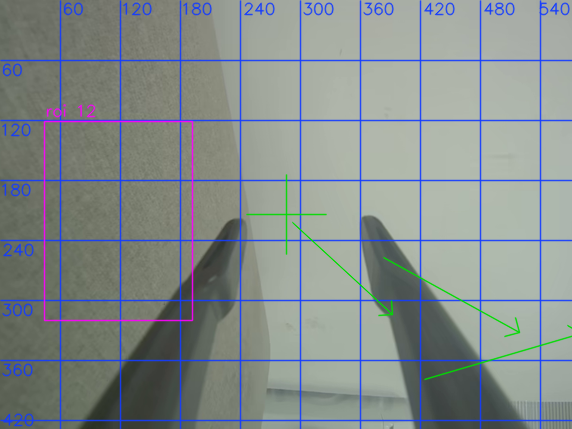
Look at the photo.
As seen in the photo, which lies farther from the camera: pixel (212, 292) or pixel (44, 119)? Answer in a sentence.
Of pixel (212, 292) and pixel (44, 119), the more remote from the camera is pixel (44, 119).
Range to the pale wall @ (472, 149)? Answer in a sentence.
Judging by eye, the pale wall @ (472, 149) is 561 millimeters from the camera.
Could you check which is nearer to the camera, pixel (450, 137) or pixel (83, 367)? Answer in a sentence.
Comparing pixel (450, 137) with pixel (83, 367), the nearer to the camera is pixel (83, 367).
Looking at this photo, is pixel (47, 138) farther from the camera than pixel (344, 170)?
No.
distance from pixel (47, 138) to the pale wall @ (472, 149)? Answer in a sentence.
From pixel (47, 138) to the pale wall @ (472, 149) it is 656 millimeters.
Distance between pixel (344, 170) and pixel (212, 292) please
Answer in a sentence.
A string stretched from pixel (344, 170) to pixel (212, 292) would measure 573 millimeters.
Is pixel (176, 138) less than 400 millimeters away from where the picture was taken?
Yes.
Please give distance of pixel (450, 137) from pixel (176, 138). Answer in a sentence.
The direct distance between pixel (450, 137) and pixel (176, 138) works out to 529 millimeters.
